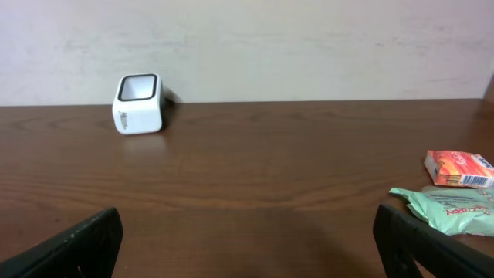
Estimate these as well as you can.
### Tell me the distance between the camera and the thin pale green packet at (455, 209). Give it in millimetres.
About 294 mm from the camera.

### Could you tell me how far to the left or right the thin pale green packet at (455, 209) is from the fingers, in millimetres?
249 mm right, roughly.

